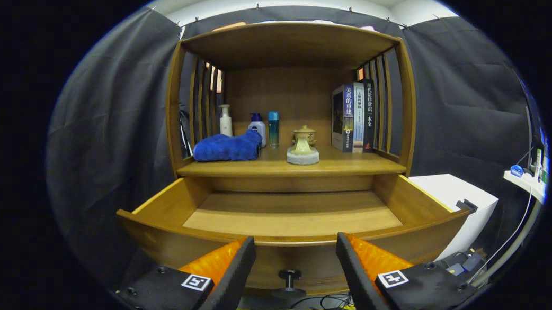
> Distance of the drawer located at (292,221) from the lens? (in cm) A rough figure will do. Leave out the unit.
34
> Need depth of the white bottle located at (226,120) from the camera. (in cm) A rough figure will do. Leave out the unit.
60
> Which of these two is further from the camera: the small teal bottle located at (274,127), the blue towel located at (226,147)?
small teal bottle
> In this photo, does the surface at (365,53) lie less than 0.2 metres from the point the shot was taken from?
No.
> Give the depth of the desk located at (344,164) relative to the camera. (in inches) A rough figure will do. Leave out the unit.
14
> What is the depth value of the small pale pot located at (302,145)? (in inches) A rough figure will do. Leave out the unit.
15
